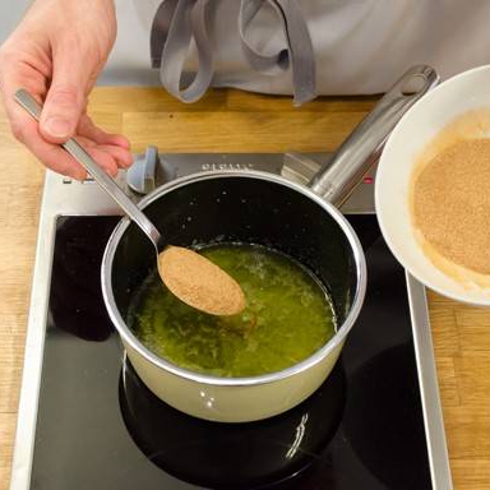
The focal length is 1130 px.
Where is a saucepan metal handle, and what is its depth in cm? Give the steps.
Location: (371, 137)
Opposite edges: (323, 197), (428, 66)
Size in the image = √((428 - 323)² + (197 - 66)²) = 168 px
Real size ≈ 10.8 cm
Distance = focal length × real size / size in the image = 1130 × 10.8 / 168 = 72.6 cm
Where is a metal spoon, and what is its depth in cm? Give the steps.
Location: (171, 259)
Opposite edges: (15, 93), (232, 313)
Size in the image = √((232 - 15)² + (313 - 93)²) = 309 px
Real size ≈ 19.0 cm
Distance = focal length × real size / size in the image = 1130 × 19.0 / 309 = 69.5 cm
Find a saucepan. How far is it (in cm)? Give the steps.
Location: (274, 230)
Opposite edges: (147, 386), (423, 66)
Size in the image = √((423 - 147)² + (386 - 66)²) = 423 px
Real size ≈ 26.9 cm
Distance = focal length × real size / size in the image = 1130 × 26.9 / 423 = 71.9 cm
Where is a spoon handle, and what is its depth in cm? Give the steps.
Location: (95, 171)
Opposite edges: (17, 91), (158, 240)
Size in the image = √((158 - 17)² + (240 - 91)²) = 205 px
Real size ≈ 12.4 cm
Distance = focal length × real size / size in the image = 1130 × 12.4 / 205 = 68.4 cm
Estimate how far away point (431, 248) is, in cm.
66.8
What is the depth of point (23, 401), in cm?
70.6
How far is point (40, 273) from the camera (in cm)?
76.0
